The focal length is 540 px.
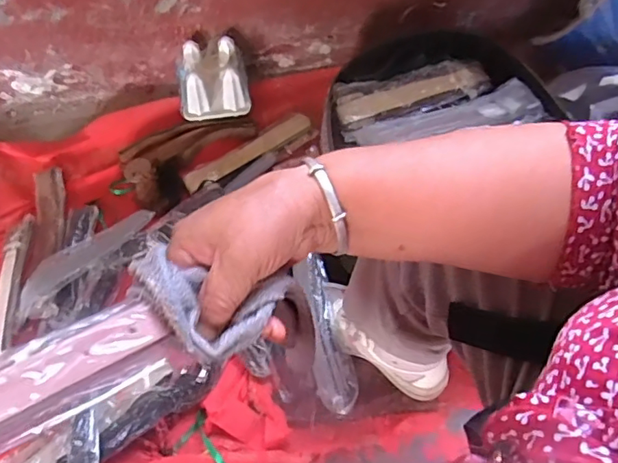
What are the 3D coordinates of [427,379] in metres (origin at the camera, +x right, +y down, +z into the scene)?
(0.163, 0.205, 0.759)

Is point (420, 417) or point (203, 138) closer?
point (420, 417)

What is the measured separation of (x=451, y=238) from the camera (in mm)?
341

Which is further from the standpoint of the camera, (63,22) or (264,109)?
(264,109)

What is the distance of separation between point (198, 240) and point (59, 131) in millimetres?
824

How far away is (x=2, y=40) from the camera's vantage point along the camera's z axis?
0.878 meters

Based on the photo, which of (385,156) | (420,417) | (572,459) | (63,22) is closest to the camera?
(572,459)

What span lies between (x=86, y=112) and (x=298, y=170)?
2.711 ft

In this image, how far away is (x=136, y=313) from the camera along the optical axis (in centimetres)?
28.2

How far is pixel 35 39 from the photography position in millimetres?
890

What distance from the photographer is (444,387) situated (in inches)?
30.69

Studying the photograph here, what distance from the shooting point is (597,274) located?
0.348 meters

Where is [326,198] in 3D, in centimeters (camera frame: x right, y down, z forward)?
(1.0, -2.0, 31.8)

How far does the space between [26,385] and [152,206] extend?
69.1 cm

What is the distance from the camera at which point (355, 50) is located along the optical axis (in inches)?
42.07

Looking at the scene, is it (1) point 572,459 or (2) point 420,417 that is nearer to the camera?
(1) point 572,459

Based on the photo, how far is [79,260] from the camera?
32.20 inches

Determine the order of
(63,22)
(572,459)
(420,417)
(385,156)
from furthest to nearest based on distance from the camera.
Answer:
(63,22), (420,417), (385,156), (572,459)

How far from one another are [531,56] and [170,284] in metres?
0.943

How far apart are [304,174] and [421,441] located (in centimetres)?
58.5

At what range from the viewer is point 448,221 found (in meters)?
0.337

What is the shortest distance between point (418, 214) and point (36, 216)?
0.747 metres

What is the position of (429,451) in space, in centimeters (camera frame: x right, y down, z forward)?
(16.9, 31.3, 77.8)
